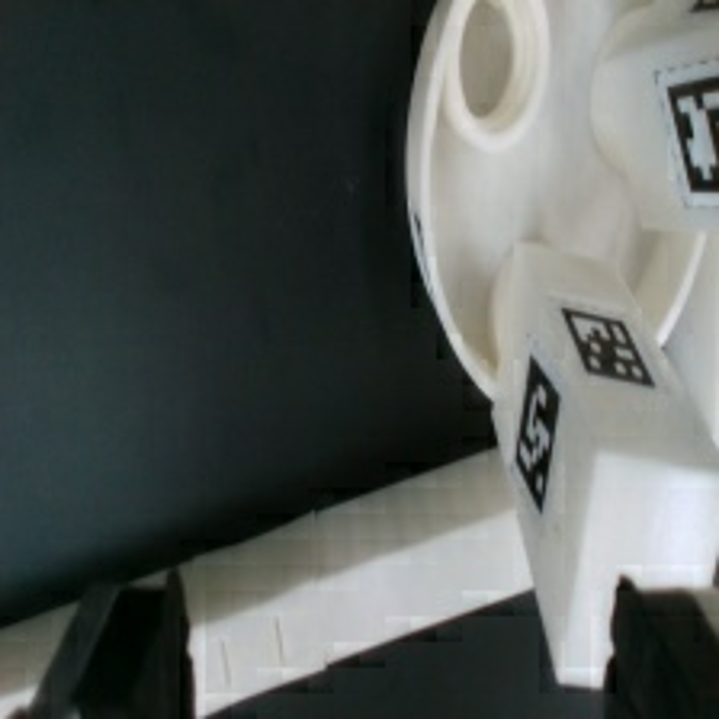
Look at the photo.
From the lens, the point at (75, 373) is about 19.3 cm away.
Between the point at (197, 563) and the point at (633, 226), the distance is 18.8 cm.
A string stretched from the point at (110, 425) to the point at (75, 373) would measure 1.7 cm.
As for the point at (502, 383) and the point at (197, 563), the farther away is the point at (197, 563).
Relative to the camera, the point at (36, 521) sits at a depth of 20.2 cm.
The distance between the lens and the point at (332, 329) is 20.1 cm.
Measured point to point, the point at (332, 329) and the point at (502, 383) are 6.7 cm apart.
